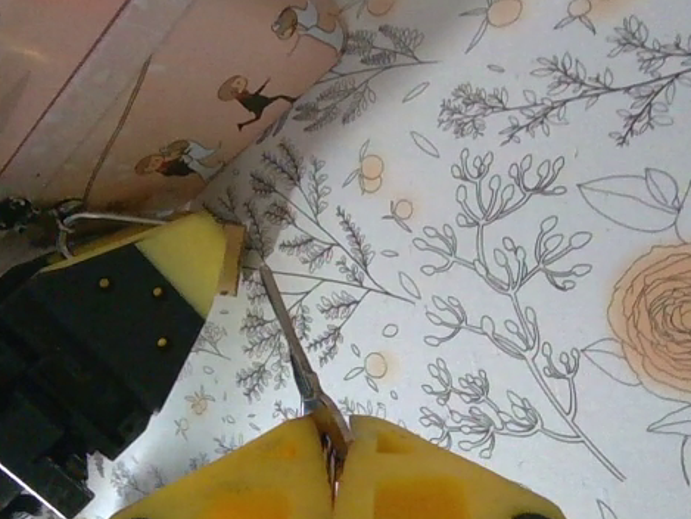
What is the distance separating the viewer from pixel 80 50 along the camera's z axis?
0.534ft

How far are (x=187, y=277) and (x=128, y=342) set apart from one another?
30mm

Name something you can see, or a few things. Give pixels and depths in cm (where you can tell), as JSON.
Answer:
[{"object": "pink box", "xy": [69, 40], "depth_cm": 16.6}, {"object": "key", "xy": [296, 351]}, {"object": "padlock", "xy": [229, 260], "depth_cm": 23.4}]

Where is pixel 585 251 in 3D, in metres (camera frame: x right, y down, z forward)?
(0.068, -0.002, 0.164)

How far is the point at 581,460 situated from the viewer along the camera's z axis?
164 millimetres

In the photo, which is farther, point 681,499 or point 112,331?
point 112,331

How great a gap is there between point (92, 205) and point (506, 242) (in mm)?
158

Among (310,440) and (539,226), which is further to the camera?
(539,226)

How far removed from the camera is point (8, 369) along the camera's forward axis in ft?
0.564

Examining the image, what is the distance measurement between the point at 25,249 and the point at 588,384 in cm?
20.9

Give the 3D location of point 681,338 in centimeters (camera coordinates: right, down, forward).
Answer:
(8.6, 2.0, 15.1)

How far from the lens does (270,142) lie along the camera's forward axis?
23.4cm

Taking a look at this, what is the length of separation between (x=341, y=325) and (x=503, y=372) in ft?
0.202

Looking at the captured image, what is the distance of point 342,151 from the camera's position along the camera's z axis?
21.3cm

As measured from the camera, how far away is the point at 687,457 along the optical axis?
0.150m

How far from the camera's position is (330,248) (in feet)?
0.708

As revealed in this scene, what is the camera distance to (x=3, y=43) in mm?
192

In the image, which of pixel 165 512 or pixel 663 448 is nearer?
pixel 165 512
